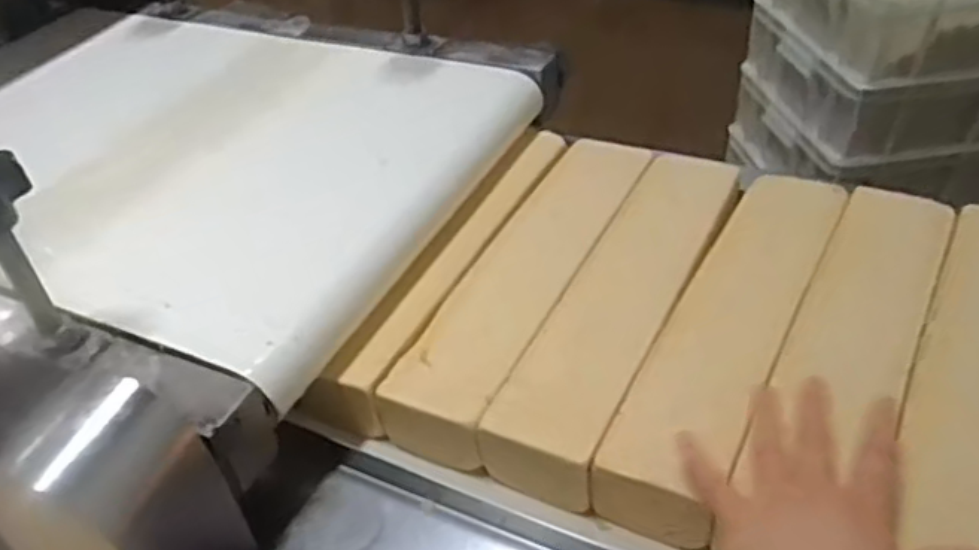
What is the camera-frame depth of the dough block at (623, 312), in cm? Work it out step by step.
Edges: (682, 156), (524, 494)
Real size across the view ≈ 28.7 cm
Size in pixels = √((682 - 524)² + (494 - 156)²) = 373 px
Focal length ≈ 840 px
Depth = focal length · real size / size in pixels = 840 · 28.7 / 373 = 64.6 cm
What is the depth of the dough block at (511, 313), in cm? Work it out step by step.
Edges: (588, 140), (413, 455)
Real size across the view ≈ 29.0 cm
Size in pixels = √((588 - 413)² + (455 - 140)²) = 360 px
Depth = focal length · real size / size in pixels = 840 · 29.0 / 360 = 67.7 cm
